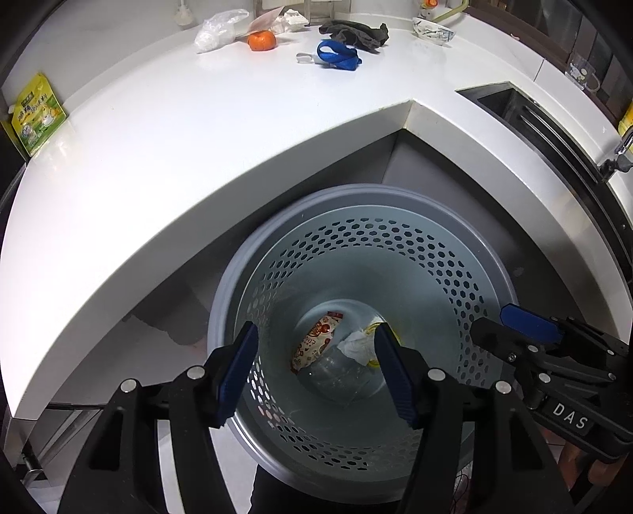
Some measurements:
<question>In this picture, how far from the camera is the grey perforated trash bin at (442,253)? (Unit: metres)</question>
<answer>about 0.232 m</answer>
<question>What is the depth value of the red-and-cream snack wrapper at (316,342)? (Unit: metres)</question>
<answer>about 0.367 m</answer>
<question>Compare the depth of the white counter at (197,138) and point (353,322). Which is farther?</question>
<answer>point (353,322)</answer>
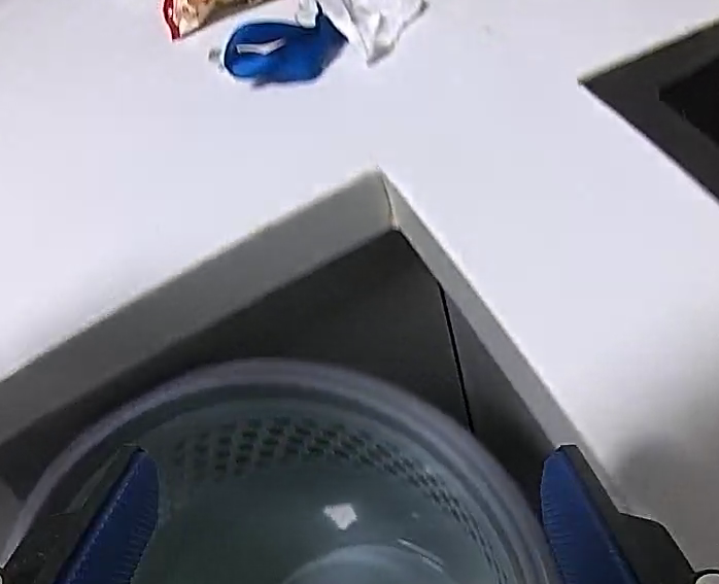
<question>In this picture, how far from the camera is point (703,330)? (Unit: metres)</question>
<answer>about 0.148 m</answer>
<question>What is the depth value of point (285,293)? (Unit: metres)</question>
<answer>about 0.272 m</answer>
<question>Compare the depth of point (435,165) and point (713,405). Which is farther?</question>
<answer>point (435,165)</answer>
